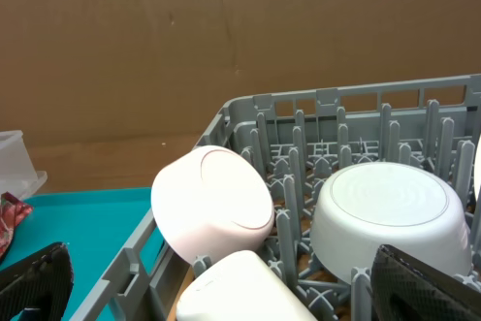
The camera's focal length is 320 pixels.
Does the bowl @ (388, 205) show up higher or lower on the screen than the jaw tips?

higher

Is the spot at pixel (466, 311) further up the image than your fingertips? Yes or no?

no

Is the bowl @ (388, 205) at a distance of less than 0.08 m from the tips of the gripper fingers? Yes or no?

no

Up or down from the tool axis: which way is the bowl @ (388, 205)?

down

